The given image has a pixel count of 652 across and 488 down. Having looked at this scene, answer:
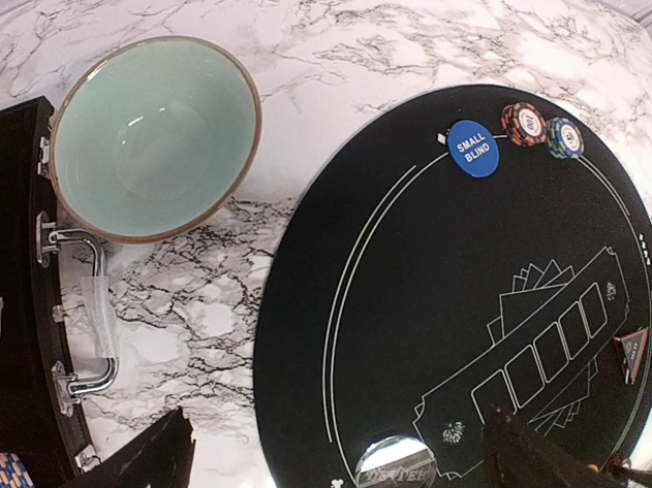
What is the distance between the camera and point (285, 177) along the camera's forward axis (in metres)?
0.229

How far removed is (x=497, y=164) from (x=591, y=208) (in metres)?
0.128

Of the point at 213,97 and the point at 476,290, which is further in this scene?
the point at 476,290

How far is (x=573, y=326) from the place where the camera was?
0.255 meters

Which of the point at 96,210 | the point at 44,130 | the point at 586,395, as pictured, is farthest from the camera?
the point at 586,395

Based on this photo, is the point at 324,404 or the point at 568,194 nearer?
the point at 324,404

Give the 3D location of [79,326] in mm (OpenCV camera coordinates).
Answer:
(-167, 55, 191)

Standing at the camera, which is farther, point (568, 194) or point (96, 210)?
point (568, 194)

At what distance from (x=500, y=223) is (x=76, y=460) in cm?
34.6

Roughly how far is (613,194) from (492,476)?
359mm

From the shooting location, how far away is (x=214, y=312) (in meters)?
0.210

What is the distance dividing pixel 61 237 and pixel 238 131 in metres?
0.133

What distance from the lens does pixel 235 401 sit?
0.204 meters

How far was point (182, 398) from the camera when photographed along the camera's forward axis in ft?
0.652

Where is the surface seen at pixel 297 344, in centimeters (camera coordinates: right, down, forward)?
(-1.8, 6.3, 21.4)

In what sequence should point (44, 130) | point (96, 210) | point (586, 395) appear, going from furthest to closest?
point (586, 395)
point (44, 130)
point (96, 210)

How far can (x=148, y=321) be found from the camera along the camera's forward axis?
20.2 cm

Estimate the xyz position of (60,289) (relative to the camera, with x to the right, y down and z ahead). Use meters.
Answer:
(-0.183, 0.030, 0.191)

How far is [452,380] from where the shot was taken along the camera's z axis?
22.8cm

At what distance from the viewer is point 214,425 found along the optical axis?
0.655 ft

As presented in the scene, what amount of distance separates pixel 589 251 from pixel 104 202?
388mm

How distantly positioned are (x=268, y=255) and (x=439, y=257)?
119 mm

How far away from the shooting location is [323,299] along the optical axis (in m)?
0.220
